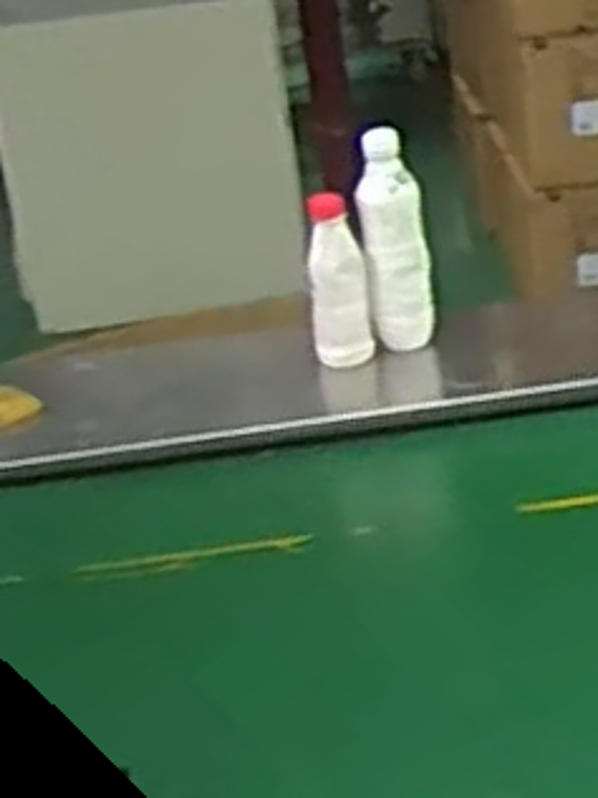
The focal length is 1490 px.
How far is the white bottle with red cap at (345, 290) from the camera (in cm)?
140.5
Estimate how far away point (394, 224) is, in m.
1.387
